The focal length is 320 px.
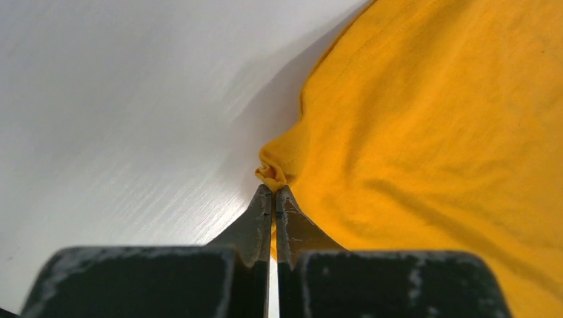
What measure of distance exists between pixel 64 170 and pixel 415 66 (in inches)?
7.29

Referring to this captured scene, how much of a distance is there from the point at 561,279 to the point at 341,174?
0.225 meters

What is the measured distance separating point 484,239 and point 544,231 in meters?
0.057

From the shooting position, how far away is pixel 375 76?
6.74 inches

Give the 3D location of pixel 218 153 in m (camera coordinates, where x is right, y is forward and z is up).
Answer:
(-0.033, 0.164, 0.003)

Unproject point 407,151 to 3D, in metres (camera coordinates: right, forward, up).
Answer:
(0.075, 0.189, 0.004)

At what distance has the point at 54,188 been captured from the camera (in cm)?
14.8

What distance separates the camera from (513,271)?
24.4 cm

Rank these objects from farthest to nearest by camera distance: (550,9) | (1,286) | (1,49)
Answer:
(550,9)
(1,286)
(1,49)

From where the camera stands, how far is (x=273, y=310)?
94 mm

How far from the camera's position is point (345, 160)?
0.594ft

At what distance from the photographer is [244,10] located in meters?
0.149

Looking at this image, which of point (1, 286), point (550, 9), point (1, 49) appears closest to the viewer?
point (1, 49)

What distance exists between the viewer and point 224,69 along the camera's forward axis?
154 mm

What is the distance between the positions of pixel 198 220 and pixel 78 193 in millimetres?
59

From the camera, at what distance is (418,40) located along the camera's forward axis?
0.559 ft

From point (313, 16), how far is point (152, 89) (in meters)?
0.086

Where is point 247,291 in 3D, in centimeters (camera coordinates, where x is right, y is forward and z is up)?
(-0.5, 4.9, -2.0)

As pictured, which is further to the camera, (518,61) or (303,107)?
(518,61)

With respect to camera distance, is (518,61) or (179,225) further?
(518,61)

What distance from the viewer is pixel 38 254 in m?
0.155

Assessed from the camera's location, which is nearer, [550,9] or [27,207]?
[27,207]

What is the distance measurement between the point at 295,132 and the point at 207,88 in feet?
0.163
